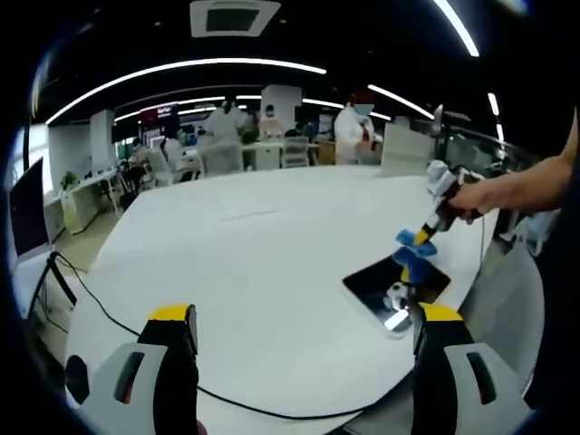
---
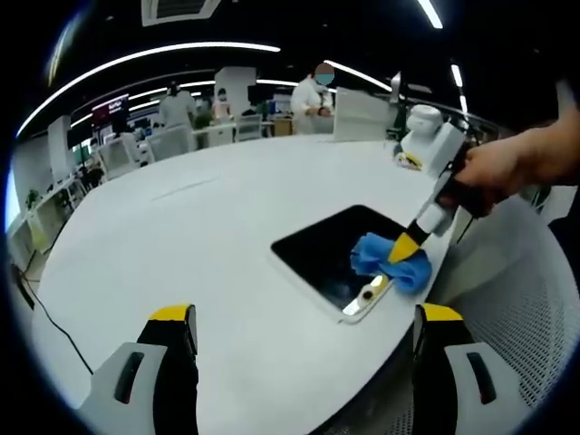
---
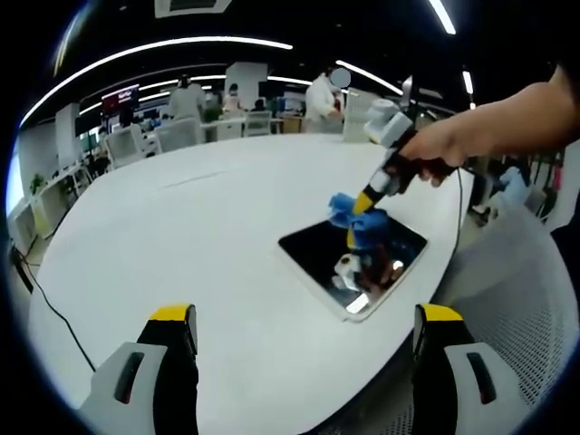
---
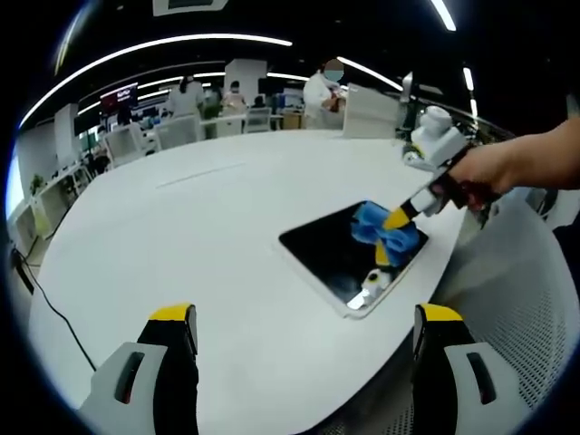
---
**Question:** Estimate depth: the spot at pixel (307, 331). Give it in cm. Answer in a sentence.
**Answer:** The spot at pixel (307, 331) lies at roughly 16.8 cm from the camera.

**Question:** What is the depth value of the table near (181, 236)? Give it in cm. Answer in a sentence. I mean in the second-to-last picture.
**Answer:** Relative to the camera, the table near (181, 236) sits at a depth of 27.9 cm.

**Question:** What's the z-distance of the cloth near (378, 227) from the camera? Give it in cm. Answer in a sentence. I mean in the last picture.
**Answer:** From where the picture was taken, the cloth near (378, 227) is about 28.9 cm away.

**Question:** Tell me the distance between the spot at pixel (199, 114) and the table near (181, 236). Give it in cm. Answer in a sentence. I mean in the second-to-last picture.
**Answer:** In the real scene, the spot at pixel (199, 114) and the table near (181, 236) are separated by 233.8 cm, point to point.

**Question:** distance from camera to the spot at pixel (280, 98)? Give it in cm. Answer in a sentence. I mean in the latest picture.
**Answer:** Measured from the camera, the spot at pixel (280, 98) is 413.9 cm away.

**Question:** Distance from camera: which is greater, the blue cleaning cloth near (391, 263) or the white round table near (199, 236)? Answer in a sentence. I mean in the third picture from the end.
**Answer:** Comparing the blue cleaning cloth near (391, 263) with the white round table near (199, 236), the object at greater depth is the white round table.

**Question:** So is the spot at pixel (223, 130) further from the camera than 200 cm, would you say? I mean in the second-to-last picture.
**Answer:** yes

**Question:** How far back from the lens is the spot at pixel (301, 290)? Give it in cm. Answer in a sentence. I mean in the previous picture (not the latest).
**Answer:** The distance from the camera to the spot at pixel (301, 290) is 21.5 cm.

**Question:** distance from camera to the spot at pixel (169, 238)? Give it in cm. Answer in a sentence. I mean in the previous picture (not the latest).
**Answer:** The estimated depth of the spot at pixel (169, 238) from the camera is 27.0 cm.

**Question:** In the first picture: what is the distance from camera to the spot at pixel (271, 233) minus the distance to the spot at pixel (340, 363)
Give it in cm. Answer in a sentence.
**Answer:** Relative to the camera, the spot at pixel (271, 233) is deeper than the spot at pixel (340, 363) by 31.1 cm.

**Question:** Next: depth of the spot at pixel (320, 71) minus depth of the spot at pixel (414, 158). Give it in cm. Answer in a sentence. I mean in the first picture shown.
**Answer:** The front-to-back separation from the spot at pixel (414, 158) back to the spot at pixel (320, 71) is 204.7 cm.

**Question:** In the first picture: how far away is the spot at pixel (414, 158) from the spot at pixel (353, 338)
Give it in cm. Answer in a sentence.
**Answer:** The 3D distance between the spot at pixel (353, 338) and the spot at pixel (414, 158) comes to 151.4 cm.

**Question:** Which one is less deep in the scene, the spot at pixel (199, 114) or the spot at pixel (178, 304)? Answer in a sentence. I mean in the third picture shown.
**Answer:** Between the spot at pixel (178, 304) and the spot at pixel (199, 114), the nearer to the camera turns out to be the spot at pixel (178, 304).

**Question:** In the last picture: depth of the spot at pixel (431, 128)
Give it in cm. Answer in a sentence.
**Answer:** In camera coordinates, the spot at pixel (431, 128) has a depth of 18.3 cm.

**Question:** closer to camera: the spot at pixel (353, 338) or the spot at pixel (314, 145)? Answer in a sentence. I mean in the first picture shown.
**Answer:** Between the spot at pixel (353, 338) and the spot at pixel (314, 145), the one more in the foreground is the spot at pixel (353, 338).

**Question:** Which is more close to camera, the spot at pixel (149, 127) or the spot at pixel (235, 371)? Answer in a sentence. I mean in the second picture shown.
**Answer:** Comparing how far the spot at pixel (149, 127) and the spot at pixel (235, 371) are from the camera, the nearer is the spot at pixel (235, 371).

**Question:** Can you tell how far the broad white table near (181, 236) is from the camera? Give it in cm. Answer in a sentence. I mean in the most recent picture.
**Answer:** The distance between the lens and the broad white table near (181, 236) is 27.2 cm.

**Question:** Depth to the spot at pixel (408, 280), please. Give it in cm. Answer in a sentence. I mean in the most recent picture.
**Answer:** The camera is separated from the spot at pixel (408, 280) by 22.3 cm.

